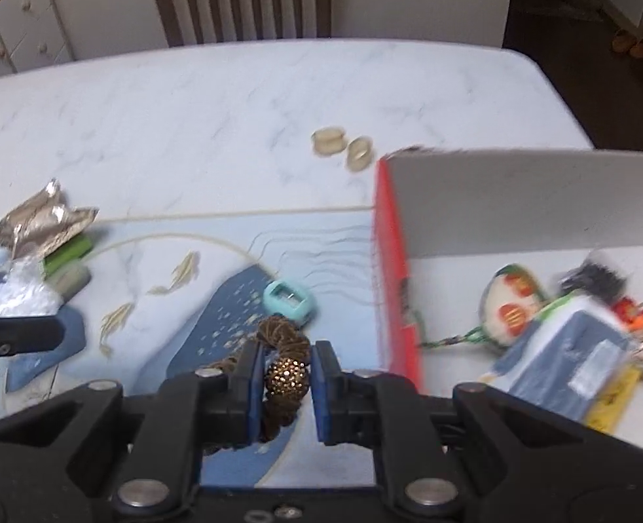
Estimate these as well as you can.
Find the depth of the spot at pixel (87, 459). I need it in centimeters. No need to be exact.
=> ~7 centimeters
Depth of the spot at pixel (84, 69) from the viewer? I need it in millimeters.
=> ~593 millimeters
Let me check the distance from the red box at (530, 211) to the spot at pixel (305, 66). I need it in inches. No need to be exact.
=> ~13 inches
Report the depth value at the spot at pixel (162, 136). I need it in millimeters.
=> ~493 millimeters
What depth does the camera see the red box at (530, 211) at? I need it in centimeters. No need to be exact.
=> ~35 centimeters
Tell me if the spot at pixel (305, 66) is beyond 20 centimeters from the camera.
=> yes
